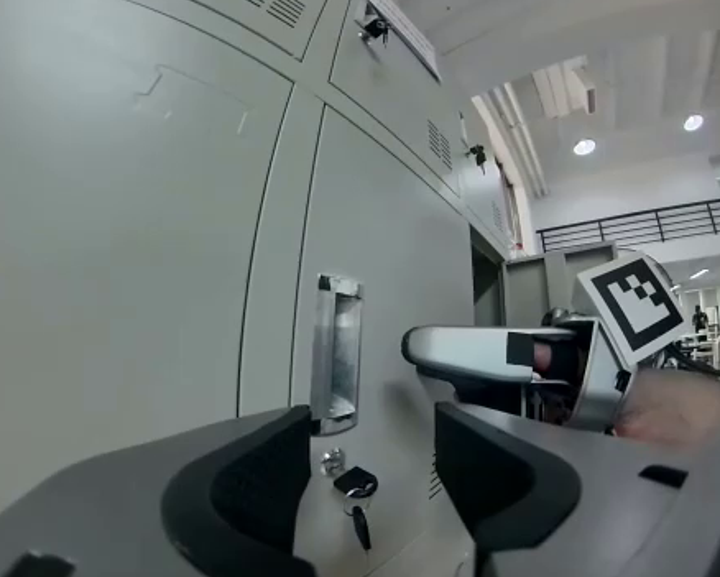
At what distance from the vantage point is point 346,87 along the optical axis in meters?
0.200

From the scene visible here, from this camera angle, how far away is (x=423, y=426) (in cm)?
23.0

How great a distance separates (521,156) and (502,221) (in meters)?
5.479

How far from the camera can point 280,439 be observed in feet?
0.240

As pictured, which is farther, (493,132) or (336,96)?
(493,132)

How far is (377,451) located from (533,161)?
20.694 feet

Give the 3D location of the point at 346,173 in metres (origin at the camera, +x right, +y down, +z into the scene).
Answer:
(-0.012, -0.093, 0.189)

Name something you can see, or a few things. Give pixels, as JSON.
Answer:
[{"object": "hanging key", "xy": [362, 528]}]

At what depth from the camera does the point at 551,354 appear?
121 millimetres

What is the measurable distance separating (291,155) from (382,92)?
18.1 cm

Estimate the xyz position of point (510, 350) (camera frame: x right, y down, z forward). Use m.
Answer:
(0.083, 0.035, 0.123)

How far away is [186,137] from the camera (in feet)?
0.345

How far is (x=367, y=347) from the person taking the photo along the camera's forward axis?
18.7cm

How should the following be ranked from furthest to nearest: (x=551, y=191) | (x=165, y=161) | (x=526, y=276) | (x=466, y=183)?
(x=551, y=191)
(x=526, y=276)
(x=466, y=183)
(x=165, y=161)

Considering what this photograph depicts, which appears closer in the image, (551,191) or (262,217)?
(262,217)

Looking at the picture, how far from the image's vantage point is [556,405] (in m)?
0.137

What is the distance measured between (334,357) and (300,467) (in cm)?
8.3

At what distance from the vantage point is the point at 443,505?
252mm
